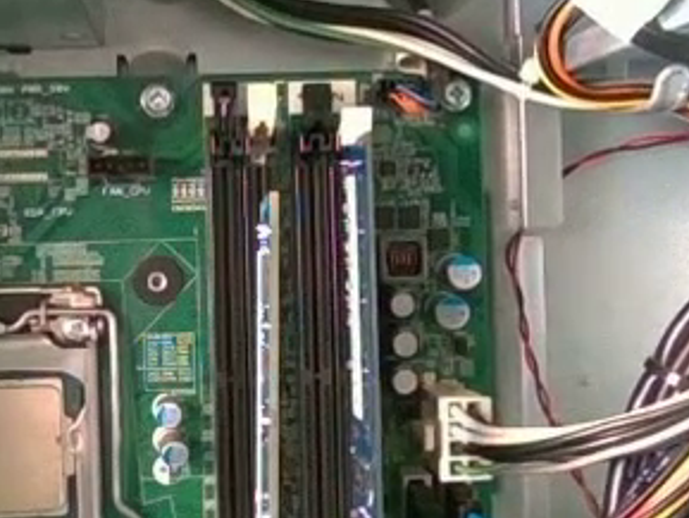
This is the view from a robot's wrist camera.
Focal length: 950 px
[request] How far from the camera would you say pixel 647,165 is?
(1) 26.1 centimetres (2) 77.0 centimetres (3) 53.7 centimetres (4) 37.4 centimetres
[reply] (1) 26.1 centimetres
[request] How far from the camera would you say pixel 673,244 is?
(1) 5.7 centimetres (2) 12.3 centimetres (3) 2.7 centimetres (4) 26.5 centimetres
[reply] (4) 26.5 centimetres
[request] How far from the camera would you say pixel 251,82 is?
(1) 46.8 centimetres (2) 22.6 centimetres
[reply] (2) 22.6 centimetres
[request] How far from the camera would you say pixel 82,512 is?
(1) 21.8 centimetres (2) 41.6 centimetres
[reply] (1) 21.8 centimetres
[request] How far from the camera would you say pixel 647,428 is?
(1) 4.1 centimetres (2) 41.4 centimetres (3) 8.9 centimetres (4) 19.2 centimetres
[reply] (4) 19.2 centimetres
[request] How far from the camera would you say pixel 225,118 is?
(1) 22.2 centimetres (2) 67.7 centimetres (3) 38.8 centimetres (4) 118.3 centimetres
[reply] (1) 22.2 centimetres
